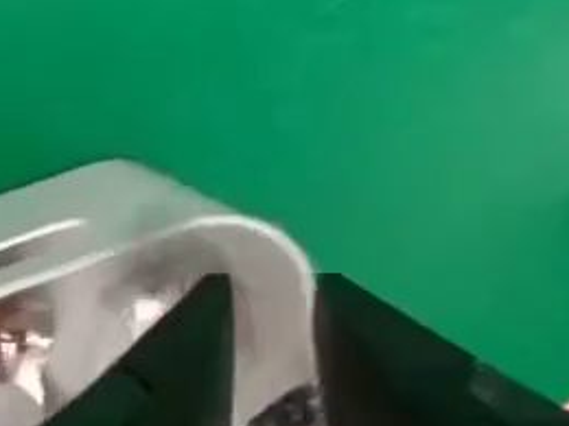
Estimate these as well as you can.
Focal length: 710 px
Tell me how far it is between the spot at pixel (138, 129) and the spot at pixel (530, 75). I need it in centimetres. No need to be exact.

15 cm

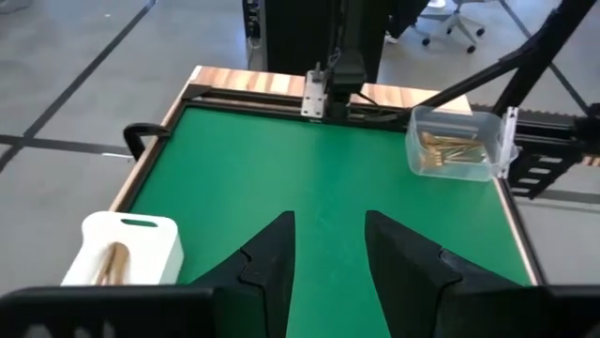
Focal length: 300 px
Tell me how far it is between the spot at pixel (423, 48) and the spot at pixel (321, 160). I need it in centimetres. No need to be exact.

246 cm

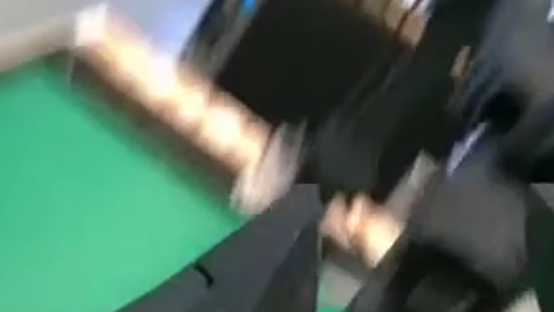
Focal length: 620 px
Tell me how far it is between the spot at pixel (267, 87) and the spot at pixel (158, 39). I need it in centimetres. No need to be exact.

92 cm

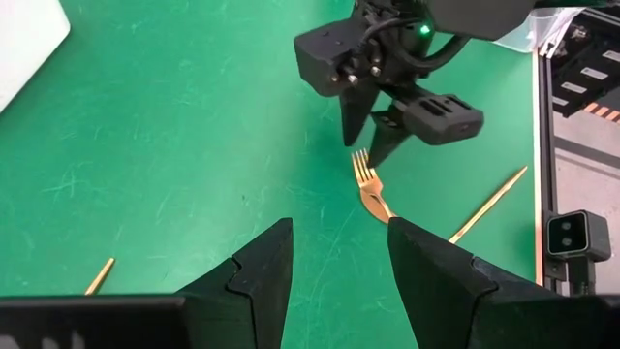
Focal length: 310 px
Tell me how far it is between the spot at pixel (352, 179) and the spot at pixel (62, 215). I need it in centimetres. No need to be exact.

29 cm

